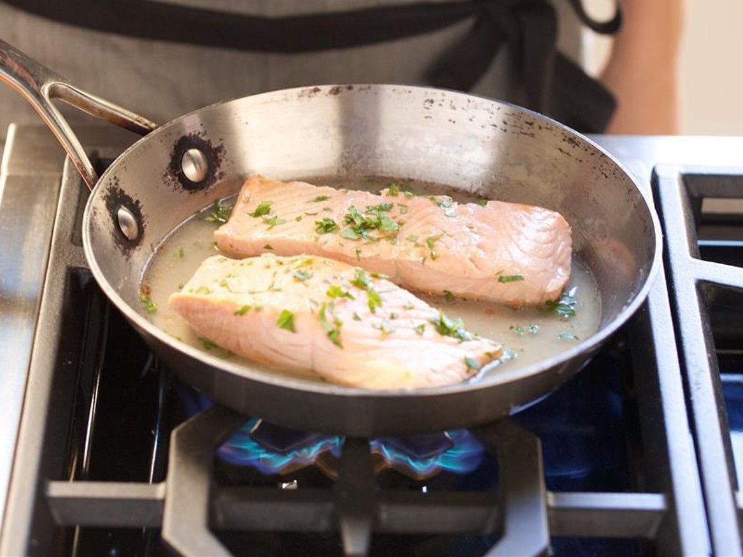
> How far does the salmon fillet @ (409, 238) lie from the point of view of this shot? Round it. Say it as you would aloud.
seventy-six centimetres
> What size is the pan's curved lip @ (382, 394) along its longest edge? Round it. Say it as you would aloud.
twenty-three centimetres
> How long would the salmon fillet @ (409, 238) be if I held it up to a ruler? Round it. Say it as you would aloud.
seventeen centimetres
